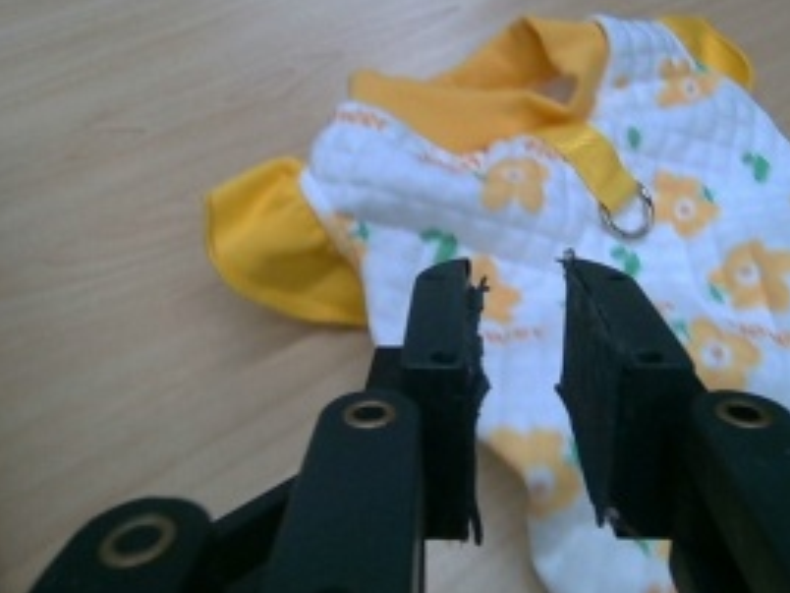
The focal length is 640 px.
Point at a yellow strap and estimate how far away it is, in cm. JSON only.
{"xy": [576, 140], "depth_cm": 23.7}
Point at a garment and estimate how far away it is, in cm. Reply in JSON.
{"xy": [470, 166], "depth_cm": 22.5}
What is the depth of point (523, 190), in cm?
21.8
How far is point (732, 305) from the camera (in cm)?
21.5
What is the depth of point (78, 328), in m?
0.220
